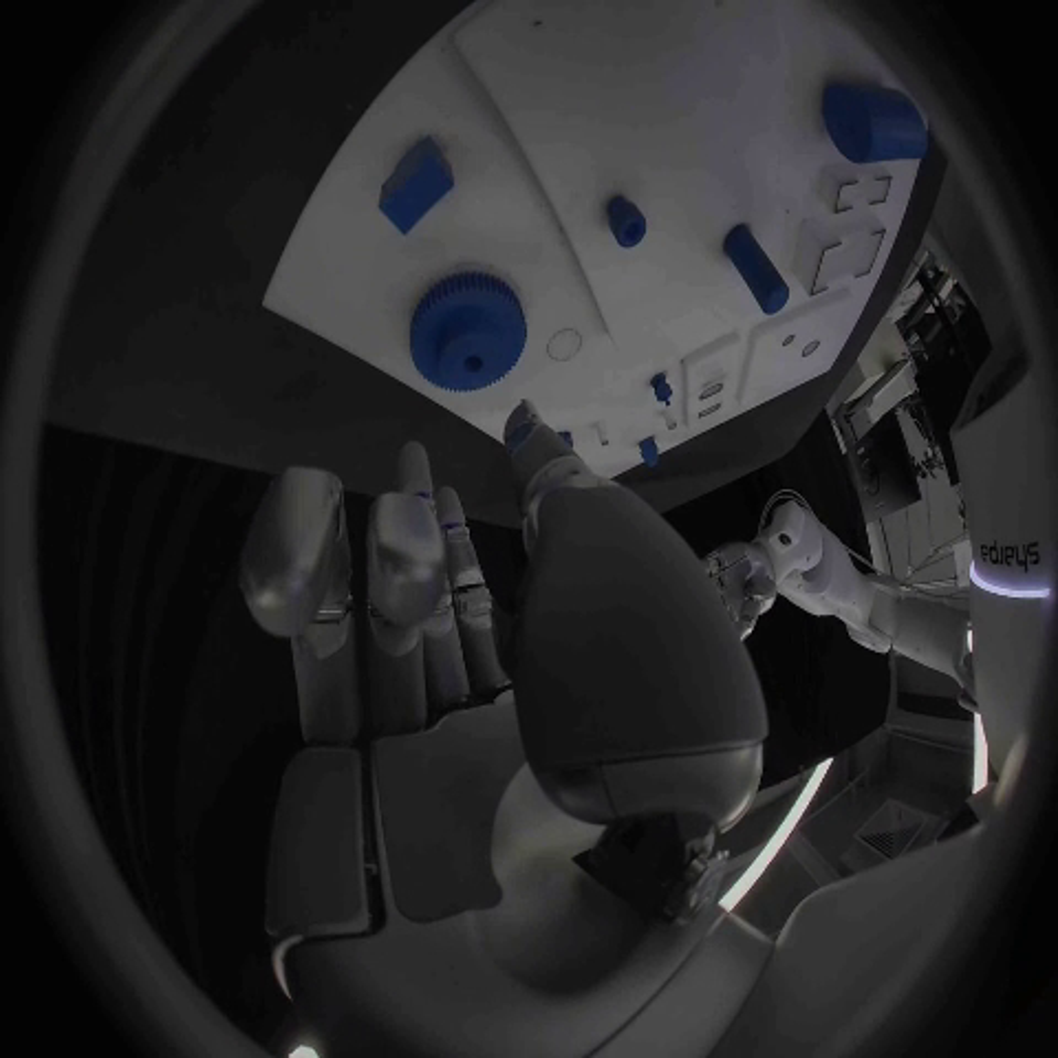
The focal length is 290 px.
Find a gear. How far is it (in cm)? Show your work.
Pixel: (466, 331)
Endpoints: (468, 272), (468, 391)
Size in the image = 391 - 272 = 119 px
Real size ~ 5.1 cm
Depth = focal length * real size / size in the image = 290 * 5.1 / 119 = 12.4 cm
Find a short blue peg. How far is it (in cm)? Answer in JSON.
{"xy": [624, 217], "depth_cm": 8.1}
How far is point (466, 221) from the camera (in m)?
0.09
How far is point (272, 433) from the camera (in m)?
0.15
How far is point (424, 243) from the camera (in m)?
0.10
